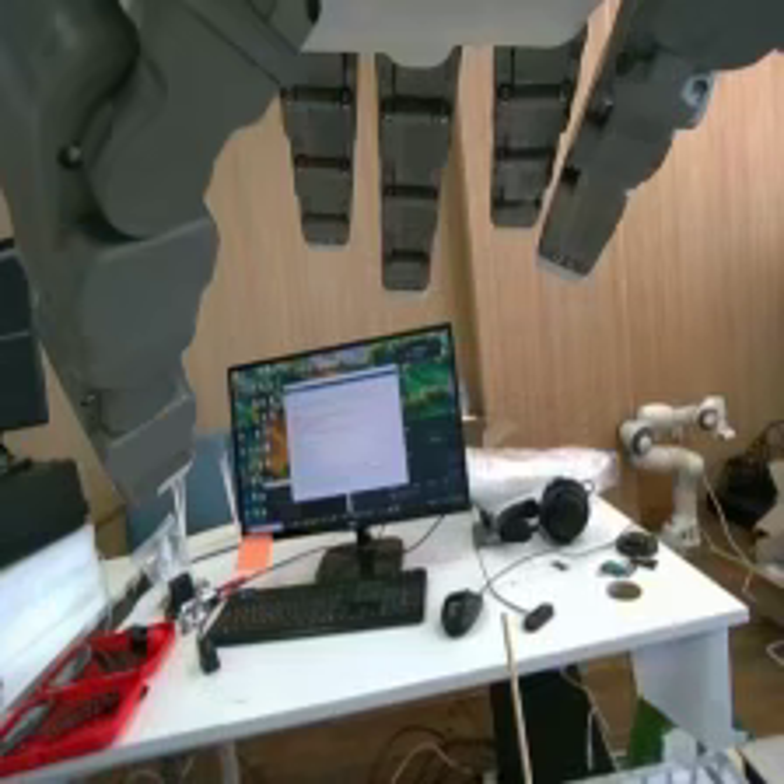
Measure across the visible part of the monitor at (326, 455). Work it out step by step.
Actual size ≈ 54.3 cm
Edge pixels: (234, 465), (464, 442)
Size in pixels = √((464 − 234)² + (465 − 442)²) = 231 px
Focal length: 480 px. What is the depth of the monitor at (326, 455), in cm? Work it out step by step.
Distance from the camera = focal length × actual size / size in pixels = 480 × 54.3 / 231 = 112.8 cm
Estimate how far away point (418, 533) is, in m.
1.235
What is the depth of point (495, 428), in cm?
242.6
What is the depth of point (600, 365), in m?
2.680
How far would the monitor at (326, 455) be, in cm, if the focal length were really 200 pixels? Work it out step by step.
Distance from the camera = focal length × actual size / size in pixels = 200 × 54.3 / 231 = 47.0 cm
